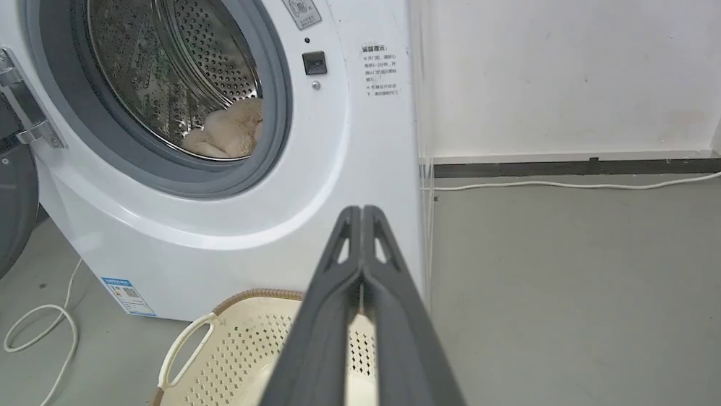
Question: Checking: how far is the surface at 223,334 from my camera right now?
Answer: 55.4 centimetres

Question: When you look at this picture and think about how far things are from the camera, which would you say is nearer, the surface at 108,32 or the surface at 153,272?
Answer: the surface at 108,32

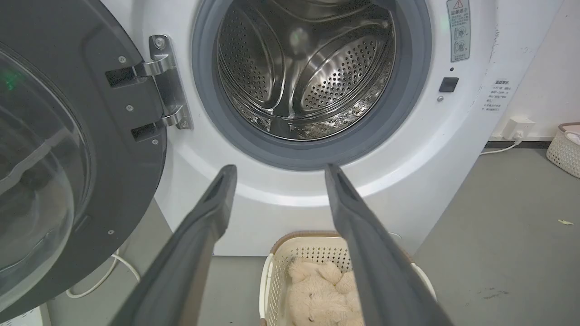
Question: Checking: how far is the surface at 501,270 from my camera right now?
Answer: 58.3 centimetres

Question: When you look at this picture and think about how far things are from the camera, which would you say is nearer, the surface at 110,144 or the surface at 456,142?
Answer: the surface at 110,144

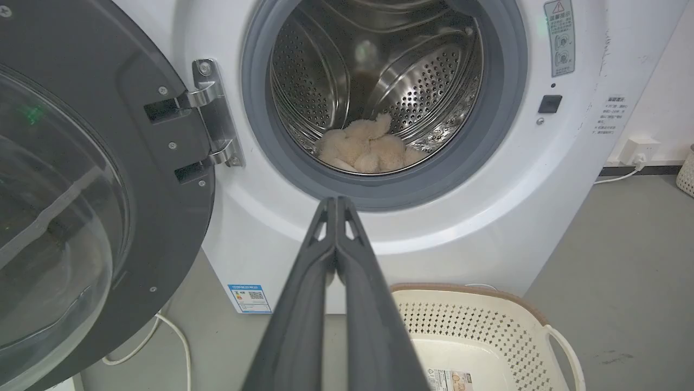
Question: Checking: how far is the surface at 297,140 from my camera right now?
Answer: 46.8 centimetres

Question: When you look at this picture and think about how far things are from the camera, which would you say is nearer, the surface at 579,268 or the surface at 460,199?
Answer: the surface at 460,199

